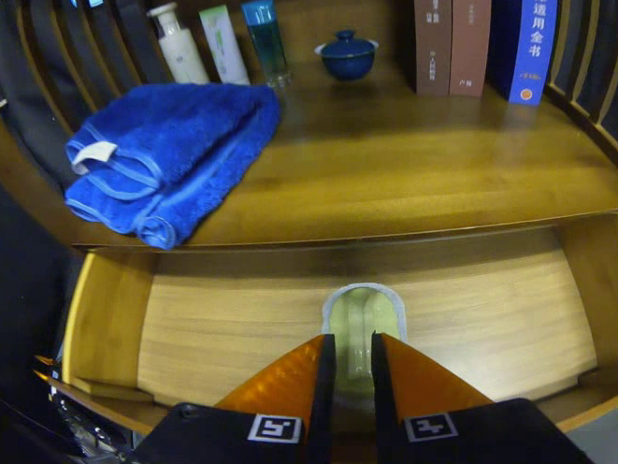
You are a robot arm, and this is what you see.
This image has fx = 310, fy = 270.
Of the white bottle seen at 178,45 and the folded blue towel seen at 169,157, which lies nearer to the camera?
Answer:
The folded blue towel is nearer.
What's the distance from my viewpoint to the drawer seen at 108,321? Answer in inches.
Answer:
Somewhere near 9.8 inches.
Less than 30 inches between the lens and the small blue lidded cup seen at 347,55? Write 1 for yes and 0 for no.
Answer:
1
Tell me the distance between the spot at 310,45 and the white bottle seen at 178,45. Answer in inches.
Answer:
roughly 7.4 inches
